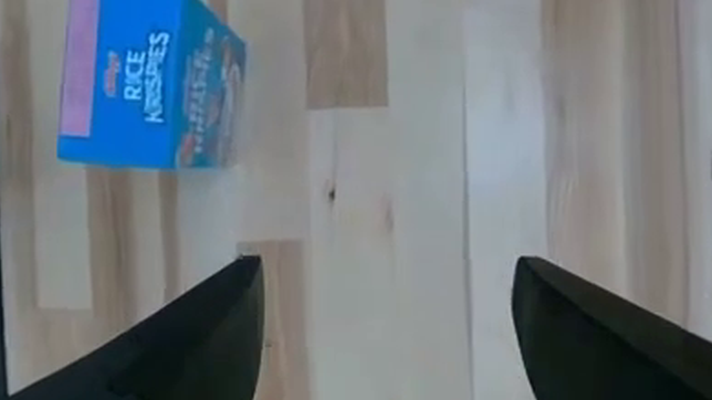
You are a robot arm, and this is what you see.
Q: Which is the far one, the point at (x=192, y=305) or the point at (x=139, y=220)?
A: the point at (x=139, y=220)
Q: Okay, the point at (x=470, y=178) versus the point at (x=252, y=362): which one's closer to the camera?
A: the point at (x=252, y=362)
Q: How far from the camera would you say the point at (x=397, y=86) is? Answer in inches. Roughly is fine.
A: approximately 13 inches
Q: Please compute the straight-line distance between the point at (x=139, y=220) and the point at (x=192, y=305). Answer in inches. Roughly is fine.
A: approximately 11 inches
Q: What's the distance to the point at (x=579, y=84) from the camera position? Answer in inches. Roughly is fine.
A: approximately 13 inches
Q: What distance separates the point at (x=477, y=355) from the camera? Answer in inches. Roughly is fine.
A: approximately 13 inches
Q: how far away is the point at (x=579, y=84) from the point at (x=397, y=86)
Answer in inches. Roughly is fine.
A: approximately 4 inches
